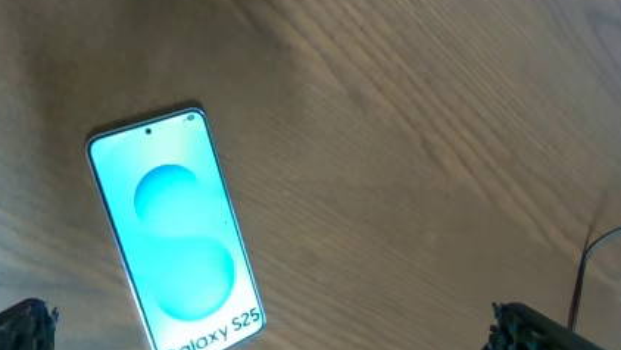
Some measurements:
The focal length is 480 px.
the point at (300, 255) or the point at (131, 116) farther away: point at (300, 255)
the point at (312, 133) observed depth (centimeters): 32.9
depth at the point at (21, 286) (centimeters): 23.2
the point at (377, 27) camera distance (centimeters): 35.8
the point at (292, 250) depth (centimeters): 32.3
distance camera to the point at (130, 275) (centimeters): 25.8
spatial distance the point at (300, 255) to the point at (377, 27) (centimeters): 17.7
